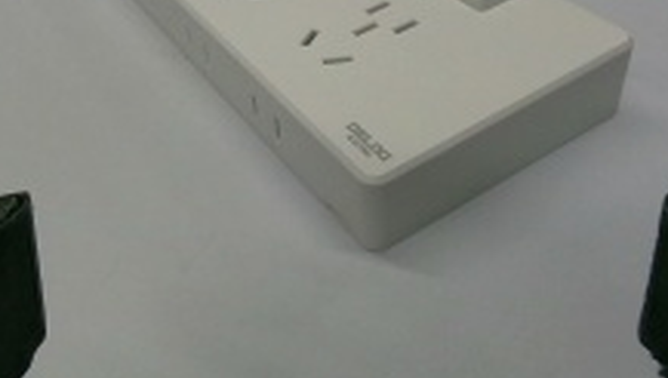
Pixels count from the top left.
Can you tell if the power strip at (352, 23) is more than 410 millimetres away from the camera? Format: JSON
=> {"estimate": false}
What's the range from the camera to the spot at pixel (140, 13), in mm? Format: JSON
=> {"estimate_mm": 248}
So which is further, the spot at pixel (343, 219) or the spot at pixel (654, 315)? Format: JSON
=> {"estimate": "spot at pixel (343, 219)"}
